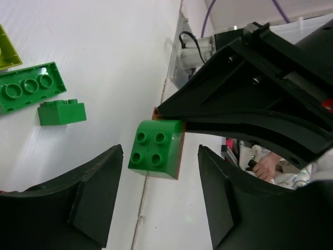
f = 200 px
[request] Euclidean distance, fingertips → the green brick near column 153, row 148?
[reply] 0.4 cm
